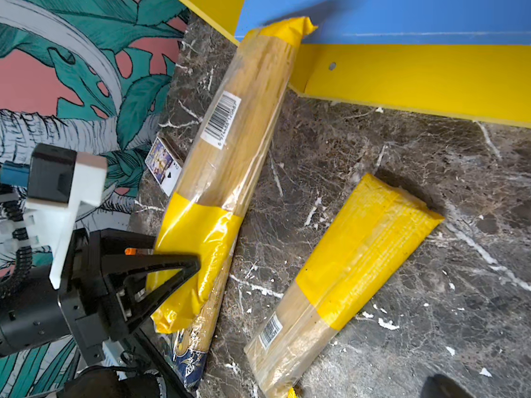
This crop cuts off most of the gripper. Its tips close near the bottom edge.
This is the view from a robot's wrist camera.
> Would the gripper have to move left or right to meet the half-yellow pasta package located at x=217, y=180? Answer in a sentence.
In the photo, the half-yellow pasta package located at x=217, y=180 is found to the left of the gripper.
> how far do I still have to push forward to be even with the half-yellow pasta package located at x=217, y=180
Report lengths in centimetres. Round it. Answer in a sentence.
Only counting the approach direction, the half-yellow pasta package located at x=217, y=180 is forward of the fingertip plane by 17 centimetres.
